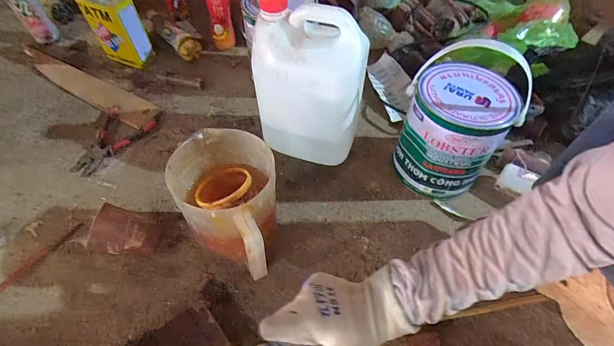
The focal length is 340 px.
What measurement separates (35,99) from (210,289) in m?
0.67

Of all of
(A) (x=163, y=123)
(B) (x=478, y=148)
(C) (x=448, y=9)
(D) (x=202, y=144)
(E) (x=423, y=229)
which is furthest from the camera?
(C) (x=448, y=9)

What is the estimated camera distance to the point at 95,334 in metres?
0.50

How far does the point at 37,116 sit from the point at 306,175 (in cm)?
63.2

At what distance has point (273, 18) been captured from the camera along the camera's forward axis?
0.51 meters

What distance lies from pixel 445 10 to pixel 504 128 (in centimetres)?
52.9

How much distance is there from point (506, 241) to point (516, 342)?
0.964 ft

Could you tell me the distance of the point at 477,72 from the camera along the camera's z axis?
22.87 inches

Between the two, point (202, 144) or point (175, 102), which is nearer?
point (202, 144)

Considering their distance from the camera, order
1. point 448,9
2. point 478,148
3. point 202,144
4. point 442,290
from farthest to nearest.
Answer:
point 448,9 > point 478,148 > point 202,144 > point 442,290

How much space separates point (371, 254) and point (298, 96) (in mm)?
293

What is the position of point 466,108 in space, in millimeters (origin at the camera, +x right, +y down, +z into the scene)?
(247, -99, 525)

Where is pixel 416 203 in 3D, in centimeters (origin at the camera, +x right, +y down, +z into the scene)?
(20.7, 5.7, 63.8)

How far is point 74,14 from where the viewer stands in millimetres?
982

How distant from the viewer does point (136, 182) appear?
68.0 centimetres

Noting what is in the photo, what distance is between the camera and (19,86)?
832 mm

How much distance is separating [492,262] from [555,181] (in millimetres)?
97

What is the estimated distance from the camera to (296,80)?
523mm

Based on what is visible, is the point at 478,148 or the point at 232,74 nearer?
the point at 478,148

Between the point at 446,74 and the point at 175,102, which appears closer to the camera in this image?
the point at 446,74

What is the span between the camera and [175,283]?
21.62 inches

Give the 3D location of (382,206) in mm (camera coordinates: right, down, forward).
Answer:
(142, 62, 634)

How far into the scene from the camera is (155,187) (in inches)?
26.47
